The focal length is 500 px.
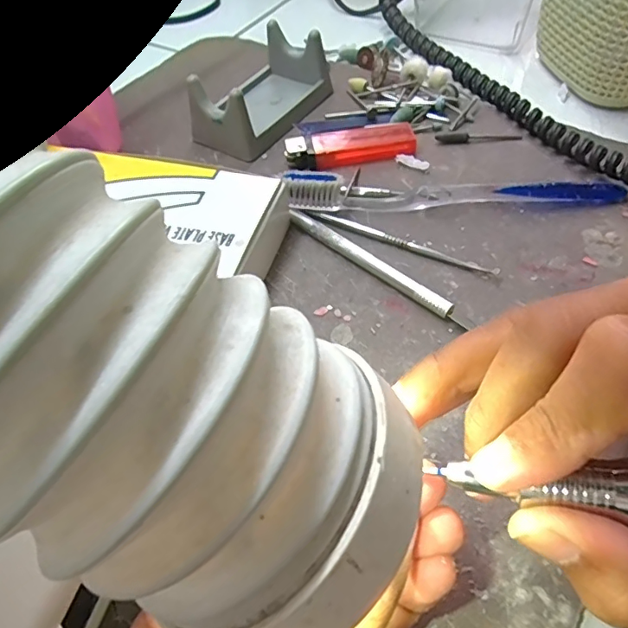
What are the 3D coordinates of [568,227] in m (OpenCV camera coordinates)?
(0.135, -0.045, 0.266)

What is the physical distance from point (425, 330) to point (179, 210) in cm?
13.3

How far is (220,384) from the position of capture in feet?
0.224

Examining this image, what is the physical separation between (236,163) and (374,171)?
0.089 m

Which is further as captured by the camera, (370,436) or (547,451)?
(547,451)

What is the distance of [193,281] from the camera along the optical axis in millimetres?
71

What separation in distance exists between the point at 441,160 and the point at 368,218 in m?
0.068

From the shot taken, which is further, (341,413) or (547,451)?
(547,451)

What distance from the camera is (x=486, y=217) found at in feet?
0.907

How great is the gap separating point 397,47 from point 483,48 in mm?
65

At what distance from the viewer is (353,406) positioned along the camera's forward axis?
8.8 centimetres

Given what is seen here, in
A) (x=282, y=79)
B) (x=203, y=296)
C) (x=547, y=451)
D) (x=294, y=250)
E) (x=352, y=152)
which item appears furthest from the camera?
(x=282, y=79)

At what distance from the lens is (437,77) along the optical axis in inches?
13.92

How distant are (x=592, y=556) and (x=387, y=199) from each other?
0.696 feet

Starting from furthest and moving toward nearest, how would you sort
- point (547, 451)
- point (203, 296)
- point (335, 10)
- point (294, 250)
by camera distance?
1. point (335, 10)
2. point (294, 250)
3. point (547, 451)
4. point (203, 296)

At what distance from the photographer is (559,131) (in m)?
0.300

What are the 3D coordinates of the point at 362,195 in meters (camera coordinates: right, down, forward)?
(0.028, -0.067, 0.288)

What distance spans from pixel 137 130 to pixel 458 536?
336 millimetres

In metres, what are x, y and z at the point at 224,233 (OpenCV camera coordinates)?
(-0.042, -0.038, 0.238)

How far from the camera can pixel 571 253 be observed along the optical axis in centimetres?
25.5

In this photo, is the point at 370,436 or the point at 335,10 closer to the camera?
the point at 370,436

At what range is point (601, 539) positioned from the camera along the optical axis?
0.111 m

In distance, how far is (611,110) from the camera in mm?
331
